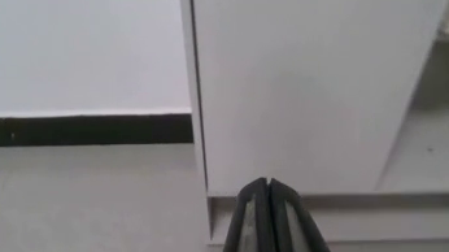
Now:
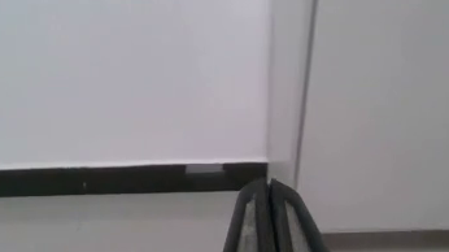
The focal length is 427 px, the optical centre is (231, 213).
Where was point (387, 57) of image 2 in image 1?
[284, 2]
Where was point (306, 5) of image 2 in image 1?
out of view
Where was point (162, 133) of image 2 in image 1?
[86, 81]
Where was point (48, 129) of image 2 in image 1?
out of view
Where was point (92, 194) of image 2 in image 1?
[20, 146]
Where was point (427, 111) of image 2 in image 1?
[339, 65]
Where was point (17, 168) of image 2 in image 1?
out of view
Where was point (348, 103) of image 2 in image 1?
[246, 56]
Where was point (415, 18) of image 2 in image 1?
out of view
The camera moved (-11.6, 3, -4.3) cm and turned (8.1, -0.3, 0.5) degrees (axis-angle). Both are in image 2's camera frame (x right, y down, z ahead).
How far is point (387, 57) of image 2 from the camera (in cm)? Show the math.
In image 1: (284, 2)
Lens distortion: small
Corrected for the turn = (284, 2) rotated by (-8.1, 0.3, -0.5) degrees = (282, 72)
Parallax in x = 282 - 387 = -105 px
Pixels from centre = 282 - 231 = 51 px
Depth = (focal length · move right - pixels from centre · move ahead) / parallax = (427 · (-11.6) - 51 · (-4.3)) / (-105) = (-4953.2 - (-219.3)) / (-105) = -4733.9 / (-105) = 45.1 cm
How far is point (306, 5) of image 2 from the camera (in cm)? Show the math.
In image 1: out of view, so can't triangulate
Depth by eye ≈ 40.6 cm
